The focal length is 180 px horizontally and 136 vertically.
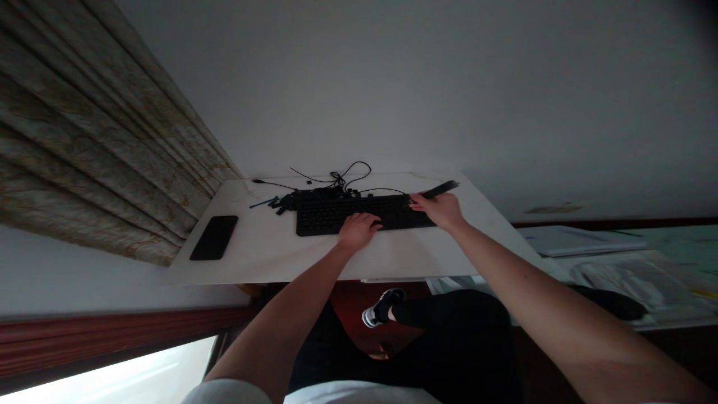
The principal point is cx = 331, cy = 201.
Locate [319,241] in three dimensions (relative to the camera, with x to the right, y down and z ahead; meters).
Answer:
(-0.033, 0.141, 0.463)

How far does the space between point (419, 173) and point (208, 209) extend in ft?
2.315

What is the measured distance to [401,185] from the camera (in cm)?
57.7

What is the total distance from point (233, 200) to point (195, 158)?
184mm

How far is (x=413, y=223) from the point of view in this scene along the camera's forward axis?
0.468 meters

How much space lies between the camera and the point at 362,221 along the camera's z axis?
1.412ft

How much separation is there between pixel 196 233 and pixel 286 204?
264 mm

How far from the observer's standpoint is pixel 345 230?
0.425 meters

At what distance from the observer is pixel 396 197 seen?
0.544 meters

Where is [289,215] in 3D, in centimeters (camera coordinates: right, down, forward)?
(-12.6, 5.8, 52.2)

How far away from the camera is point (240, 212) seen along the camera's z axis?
53.2 cm

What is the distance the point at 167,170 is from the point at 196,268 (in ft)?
1.007

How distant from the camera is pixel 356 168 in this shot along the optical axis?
612 millimetres

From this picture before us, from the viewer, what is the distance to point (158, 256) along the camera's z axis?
1.388 ft

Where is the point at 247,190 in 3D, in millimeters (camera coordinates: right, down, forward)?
(-284, -49, 587)

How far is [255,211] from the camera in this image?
1.760 ft
